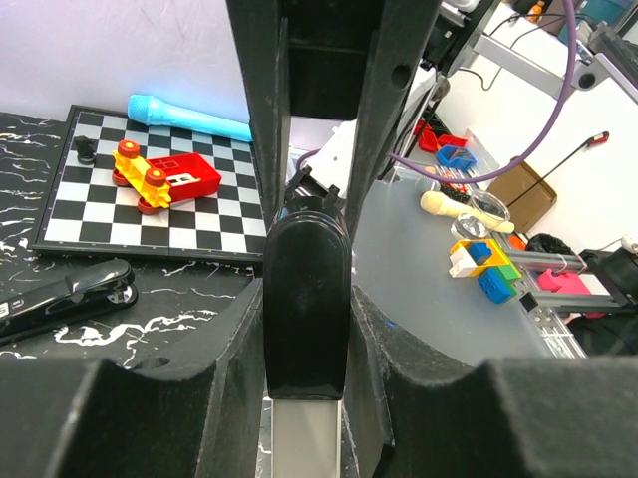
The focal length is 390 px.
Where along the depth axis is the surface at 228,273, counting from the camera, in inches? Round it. 22 inches
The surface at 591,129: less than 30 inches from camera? nope
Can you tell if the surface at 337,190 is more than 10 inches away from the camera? yep
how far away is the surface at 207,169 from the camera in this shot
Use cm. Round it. 61 centimetres
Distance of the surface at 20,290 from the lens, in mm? 436 millimetres
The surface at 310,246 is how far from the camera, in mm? 117 millimetres
